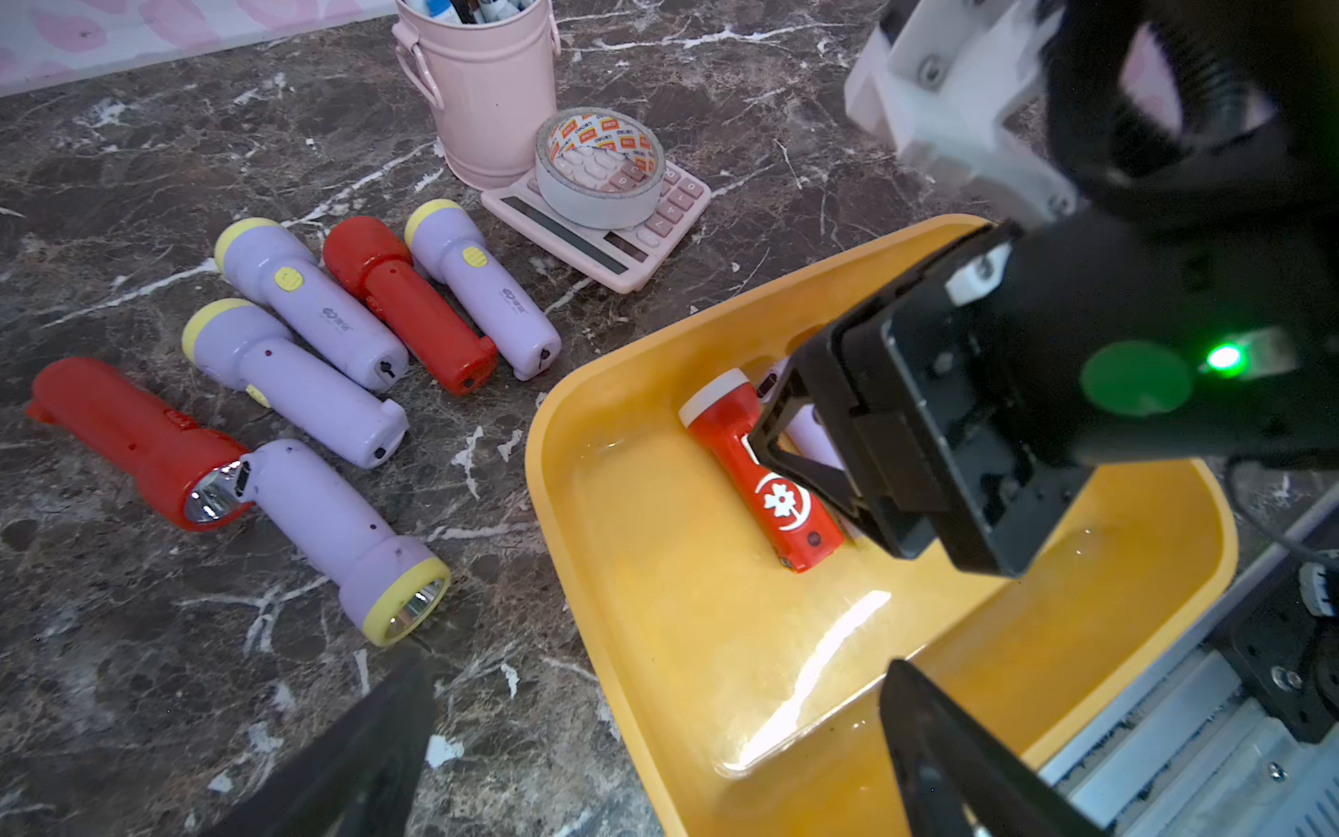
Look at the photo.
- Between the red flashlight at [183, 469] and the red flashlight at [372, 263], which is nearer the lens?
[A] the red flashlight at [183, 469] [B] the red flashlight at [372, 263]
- A
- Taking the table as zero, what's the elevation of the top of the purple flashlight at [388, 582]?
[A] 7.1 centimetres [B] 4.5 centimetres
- B
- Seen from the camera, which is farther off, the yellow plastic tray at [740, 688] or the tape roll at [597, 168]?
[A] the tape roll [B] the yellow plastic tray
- A
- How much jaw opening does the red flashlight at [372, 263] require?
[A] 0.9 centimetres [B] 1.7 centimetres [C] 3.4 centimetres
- C
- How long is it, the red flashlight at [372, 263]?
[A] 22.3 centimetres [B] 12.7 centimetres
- B
